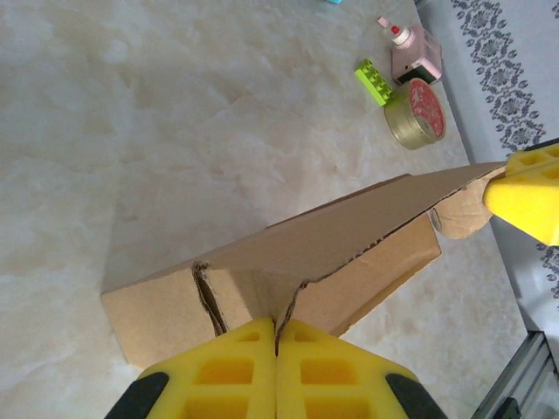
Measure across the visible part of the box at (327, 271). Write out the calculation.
Real span ≈ 23.2 cm
Edges: (124, 353), (484, 209)
Span in pixels = √((484 - 124)² + (353 - 209)²) = 388 px
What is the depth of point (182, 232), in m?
0.27
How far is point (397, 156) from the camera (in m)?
0.49
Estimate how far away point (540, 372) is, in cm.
60.6
